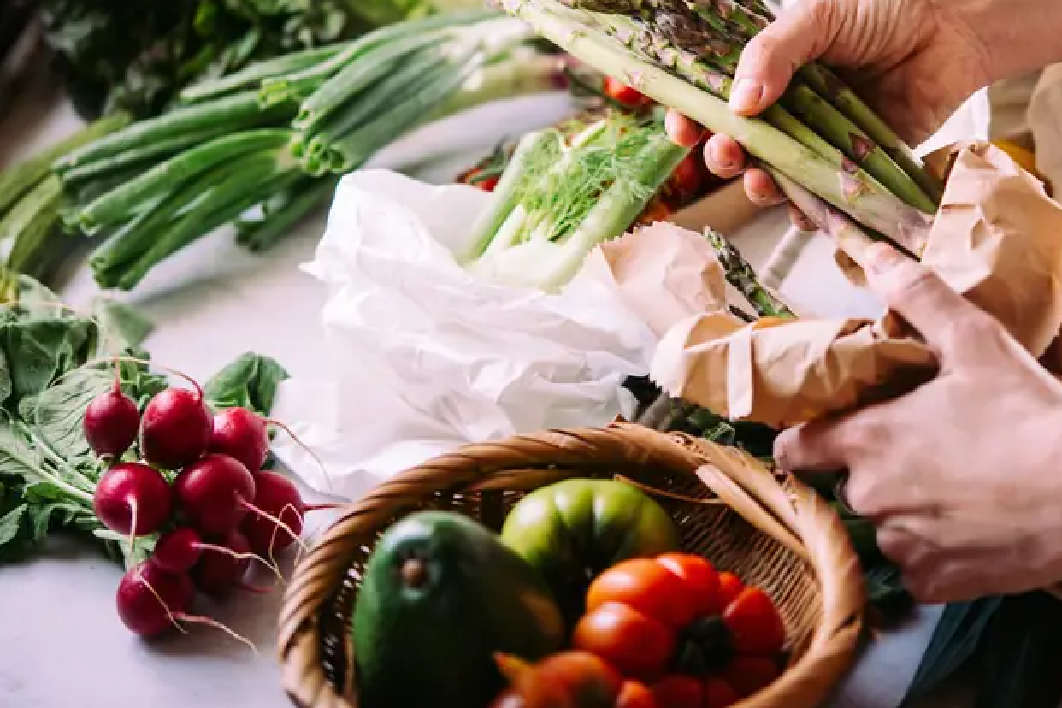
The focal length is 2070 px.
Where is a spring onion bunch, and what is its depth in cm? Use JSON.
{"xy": [284, 137], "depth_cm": 116.2}
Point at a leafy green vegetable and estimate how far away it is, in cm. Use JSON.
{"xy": [173, 11], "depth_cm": 130.4}
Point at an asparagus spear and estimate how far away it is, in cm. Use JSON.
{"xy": [712, 113], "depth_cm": 96.1}
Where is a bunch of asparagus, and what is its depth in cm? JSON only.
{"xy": [702, 55], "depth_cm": 96.3}
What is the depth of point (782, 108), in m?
0.95
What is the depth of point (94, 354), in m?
1.05
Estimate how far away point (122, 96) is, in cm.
124.3
